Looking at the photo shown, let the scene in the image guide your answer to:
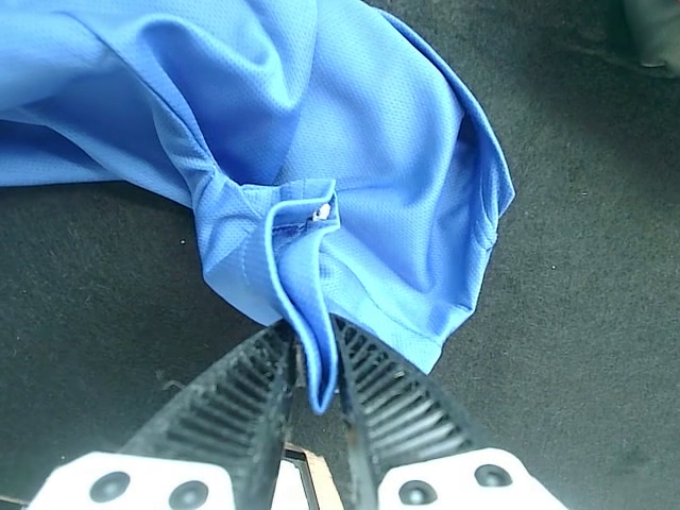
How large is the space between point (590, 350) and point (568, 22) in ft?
0.482

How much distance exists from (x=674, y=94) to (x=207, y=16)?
0.204m

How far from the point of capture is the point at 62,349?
0.656 feet

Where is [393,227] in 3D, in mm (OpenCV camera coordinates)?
(21, -7, 174)

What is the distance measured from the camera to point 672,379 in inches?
9.15

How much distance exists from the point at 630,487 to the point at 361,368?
21.1 cm

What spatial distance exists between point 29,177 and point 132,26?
0.265 feet

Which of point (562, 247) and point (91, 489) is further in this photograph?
point (562, 247)

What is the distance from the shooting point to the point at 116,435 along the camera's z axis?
20.8 cm

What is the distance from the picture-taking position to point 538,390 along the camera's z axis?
0.225m

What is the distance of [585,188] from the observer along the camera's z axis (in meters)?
0.218

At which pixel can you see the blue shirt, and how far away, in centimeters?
[319,160], 17.5 centimeters

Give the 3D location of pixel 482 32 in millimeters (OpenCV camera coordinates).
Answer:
(63, -91, 205)

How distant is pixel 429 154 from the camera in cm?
17.6

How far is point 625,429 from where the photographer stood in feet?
0.762

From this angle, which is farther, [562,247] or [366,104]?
[562,247]

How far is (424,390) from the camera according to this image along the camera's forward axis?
0.098 metres
